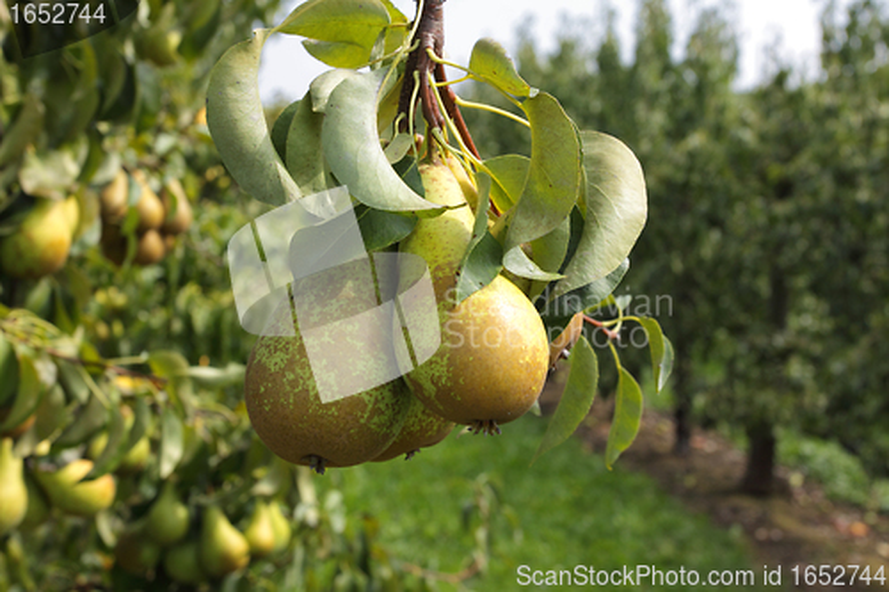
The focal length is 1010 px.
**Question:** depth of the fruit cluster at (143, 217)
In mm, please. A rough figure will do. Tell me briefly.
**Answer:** The depth is 978mm.

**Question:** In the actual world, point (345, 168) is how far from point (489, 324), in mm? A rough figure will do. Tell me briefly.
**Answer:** Around 95mm.

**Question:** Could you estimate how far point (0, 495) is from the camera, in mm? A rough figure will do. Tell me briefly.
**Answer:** That's 754mm.

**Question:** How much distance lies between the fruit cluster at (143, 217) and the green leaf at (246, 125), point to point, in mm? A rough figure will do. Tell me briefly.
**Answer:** 565mm

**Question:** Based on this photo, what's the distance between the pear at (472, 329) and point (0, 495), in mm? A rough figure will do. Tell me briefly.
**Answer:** The distance is about 473mm.

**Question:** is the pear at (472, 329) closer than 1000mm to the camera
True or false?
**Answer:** true

